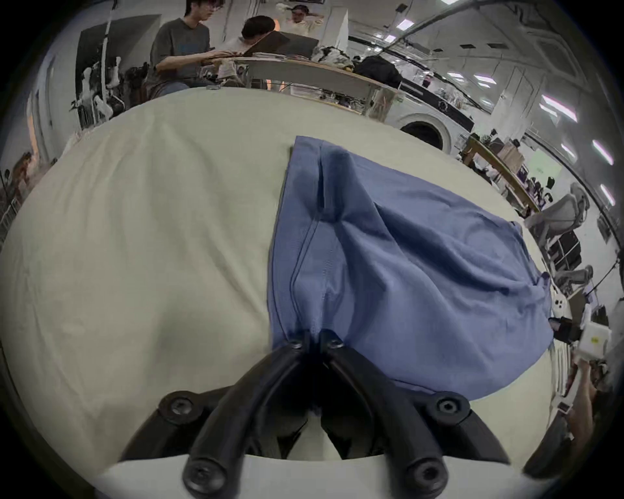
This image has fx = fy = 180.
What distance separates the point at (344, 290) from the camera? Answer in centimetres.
15.8

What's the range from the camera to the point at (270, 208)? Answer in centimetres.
14.4

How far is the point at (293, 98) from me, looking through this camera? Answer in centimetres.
53.1

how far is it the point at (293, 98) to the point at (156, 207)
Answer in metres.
0.673

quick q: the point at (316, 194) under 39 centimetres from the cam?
yes

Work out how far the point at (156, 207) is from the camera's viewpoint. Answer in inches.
4.5

